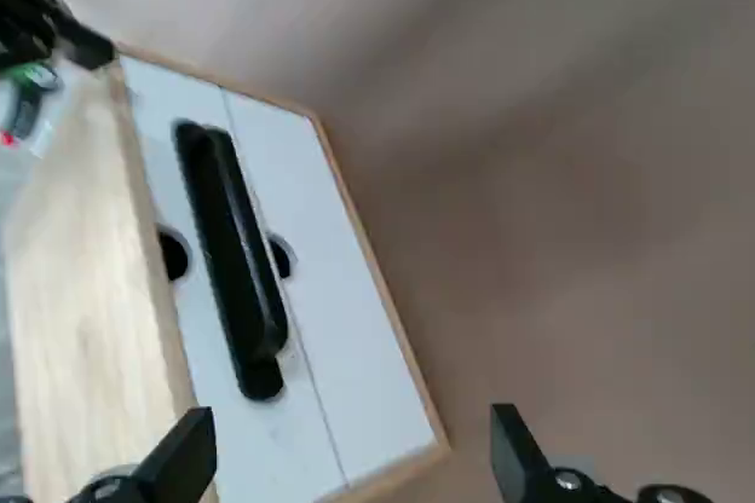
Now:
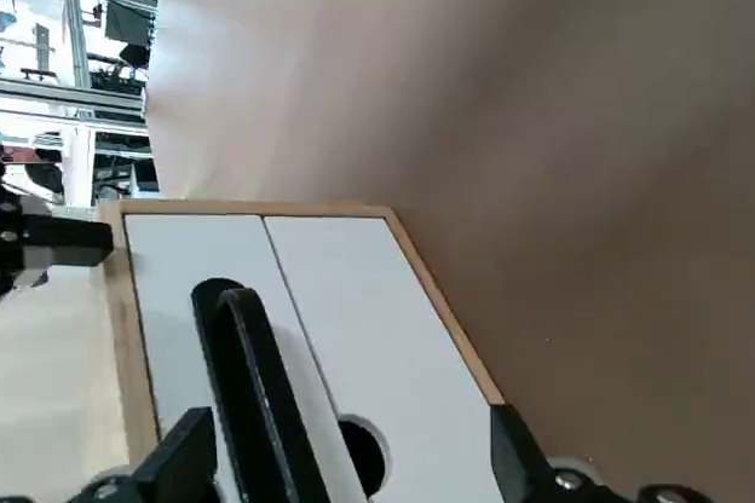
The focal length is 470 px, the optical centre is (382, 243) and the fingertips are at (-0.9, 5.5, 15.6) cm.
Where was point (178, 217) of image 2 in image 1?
[164, 70]
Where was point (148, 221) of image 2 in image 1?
[143, 69]
